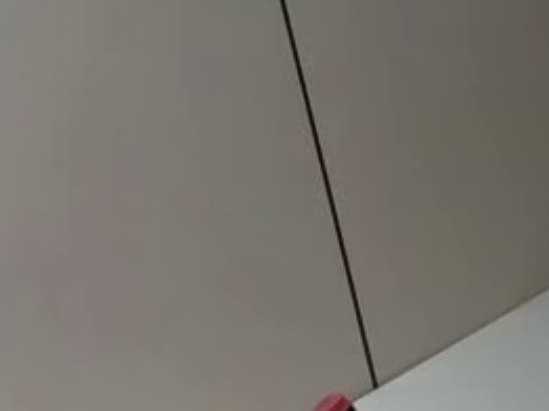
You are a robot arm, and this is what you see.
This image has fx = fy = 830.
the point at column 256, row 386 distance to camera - 56.9 centimeters
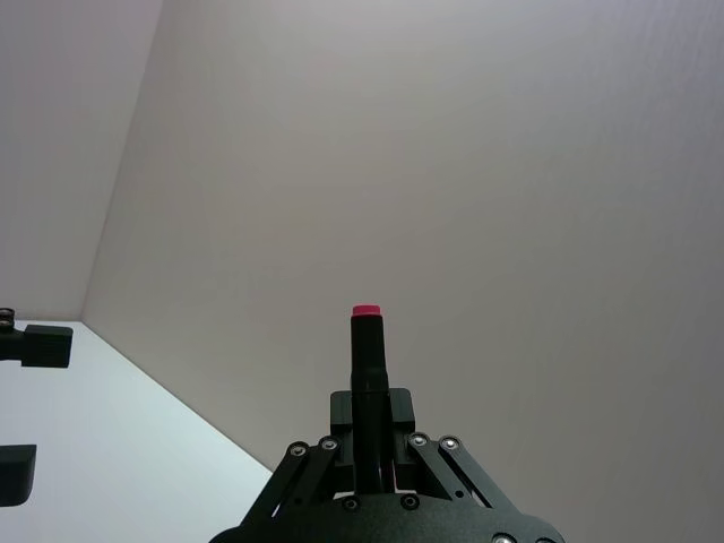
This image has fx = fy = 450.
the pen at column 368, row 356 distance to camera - 15.5 centimeters
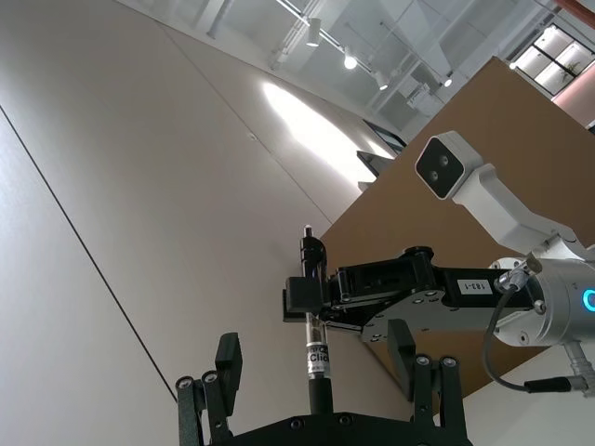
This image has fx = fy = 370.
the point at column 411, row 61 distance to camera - 404.6 centimeters
